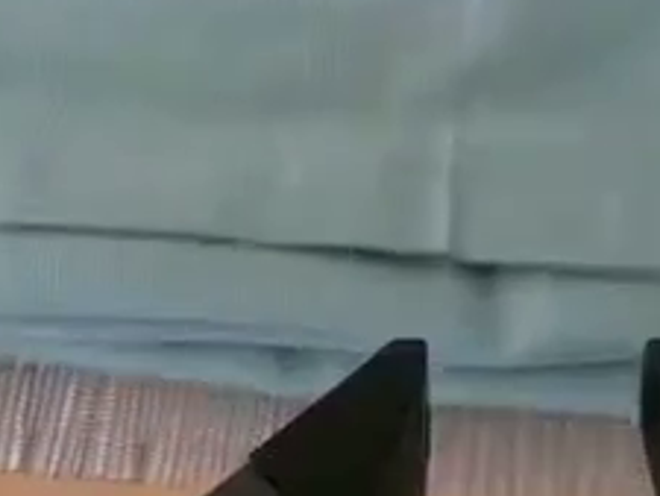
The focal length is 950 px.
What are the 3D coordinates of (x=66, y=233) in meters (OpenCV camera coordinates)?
(-0.048, -0.003, 0.181)

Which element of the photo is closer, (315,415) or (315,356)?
(315,415)

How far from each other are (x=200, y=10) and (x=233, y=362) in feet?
0.245

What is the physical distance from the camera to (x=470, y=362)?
0.173 m

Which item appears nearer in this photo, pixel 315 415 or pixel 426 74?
pixel 315 415

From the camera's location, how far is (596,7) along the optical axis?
19.9cm

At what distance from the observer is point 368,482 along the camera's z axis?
72 millimetres

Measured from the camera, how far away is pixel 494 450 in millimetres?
182

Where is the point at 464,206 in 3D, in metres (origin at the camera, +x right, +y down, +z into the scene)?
(0.026, -0.008, 0.179)

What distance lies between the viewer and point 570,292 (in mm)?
173

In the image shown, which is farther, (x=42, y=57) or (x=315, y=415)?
(x=42, y=57)

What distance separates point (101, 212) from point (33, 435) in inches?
1.68

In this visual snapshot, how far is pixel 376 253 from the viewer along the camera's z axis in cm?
17.9

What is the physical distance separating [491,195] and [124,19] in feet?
0.276

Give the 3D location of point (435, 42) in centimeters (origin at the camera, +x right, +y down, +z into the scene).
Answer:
(2.3, -4.4, 19.9)

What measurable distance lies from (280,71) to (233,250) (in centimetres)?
4.1

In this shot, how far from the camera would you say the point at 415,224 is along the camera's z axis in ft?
0.584

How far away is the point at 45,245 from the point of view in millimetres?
180

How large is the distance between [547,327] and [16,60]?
0.384 ft

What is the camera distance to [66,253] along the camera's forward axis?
0.179 m
